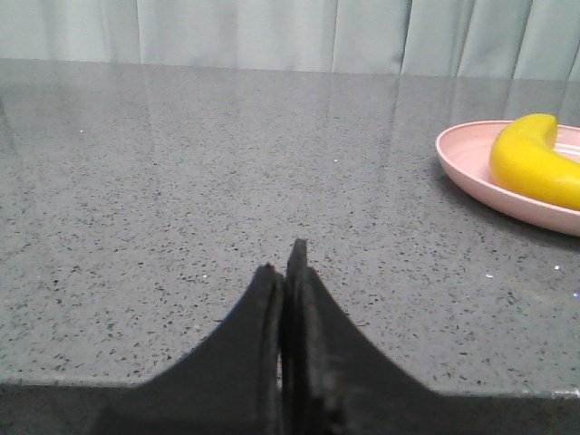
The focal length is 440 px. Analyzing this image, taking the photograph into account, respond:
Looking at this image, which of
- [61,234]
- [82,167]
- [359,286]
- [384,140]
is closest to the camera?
[359,286]

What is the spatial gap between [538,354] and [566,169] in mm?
133

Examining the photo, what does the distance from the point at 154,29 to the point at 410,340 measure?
26.67 inches

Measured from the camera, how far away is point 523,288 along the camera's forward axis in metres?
0.24

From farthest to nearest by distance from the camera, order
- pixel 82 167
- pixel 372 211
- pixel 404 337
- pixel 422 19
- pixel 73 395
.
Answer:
1. pixel 422 19
2. pixel 82 167
3. pixel 372 211
4. pixel 404 337
5. pixel 73 395

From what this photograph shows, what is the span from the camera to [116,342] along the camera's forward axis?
19.8 centimetres

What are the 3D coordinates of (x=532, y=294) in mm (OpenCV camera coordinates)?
(128, 51, 238)

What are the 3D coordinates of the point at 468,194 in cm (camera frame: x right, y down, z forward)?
(13.7, -0.2, 34.3)

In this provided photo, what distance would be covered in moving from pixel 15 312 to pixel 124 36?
0.62 meters

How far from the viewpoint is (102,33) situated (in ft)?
2.40

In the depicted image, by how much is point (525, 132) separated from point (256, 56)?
0.51 meters

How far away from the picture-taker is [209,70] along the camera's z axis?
729 mm

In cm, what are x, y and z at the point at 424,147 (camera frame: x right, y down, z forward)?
(13.1, -4.9, 43.6)

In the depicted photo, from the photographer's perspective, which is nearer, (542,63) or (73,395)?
(73,395)

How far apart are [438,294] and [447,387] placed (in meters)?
0.06

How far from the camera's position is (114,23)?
0.72 meters

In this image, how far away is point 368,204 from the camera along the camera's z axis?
1.065ft

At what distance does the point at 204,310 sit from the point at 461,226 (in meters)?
0.18

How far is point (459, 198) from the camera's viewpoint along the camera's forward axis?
33.8 cm

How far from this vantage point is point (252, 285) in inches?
4.13

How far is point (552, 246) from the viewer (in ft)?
0.93

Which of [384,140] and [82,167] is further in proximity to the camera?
[384,140]

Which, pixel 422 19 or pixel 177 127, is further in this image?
pixel 422 19
